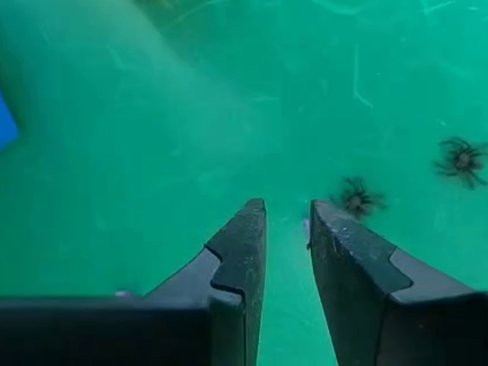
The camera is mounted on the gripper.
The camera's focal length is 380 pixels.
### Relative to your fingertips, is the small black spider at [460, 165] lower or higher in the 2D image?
higher

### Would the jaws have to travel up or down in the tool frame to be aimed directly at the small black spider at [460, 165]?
down

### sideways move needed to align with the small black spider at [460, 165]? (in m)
right 0.109 meters

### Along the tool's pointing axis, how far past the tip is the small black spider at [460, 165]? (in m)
~0.111 meters

